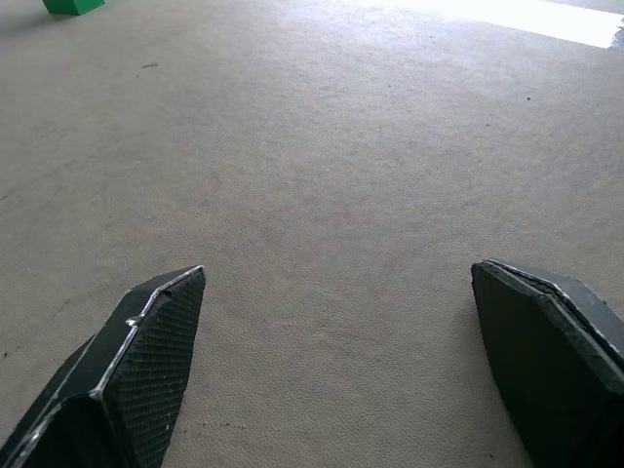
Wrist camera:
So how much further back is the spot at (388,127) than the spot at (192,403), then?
The spot at (388,127) sits 72 mm further back.
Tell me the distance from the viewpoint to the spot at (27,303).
Depth: 109 mm.
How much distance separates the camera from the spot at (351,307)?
Approximately 103 mm.
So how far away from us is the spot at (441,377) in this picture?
The camera is 90 mm from the spot at (441,377).
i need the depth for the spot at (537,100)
I'd say 171 mm.
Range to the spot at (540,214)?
Looks like 122 mm.
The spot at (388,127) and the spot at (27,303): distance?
Estimated: 140 mm.
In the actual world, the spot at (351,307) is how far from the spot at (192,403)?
Looks like 45 mm.
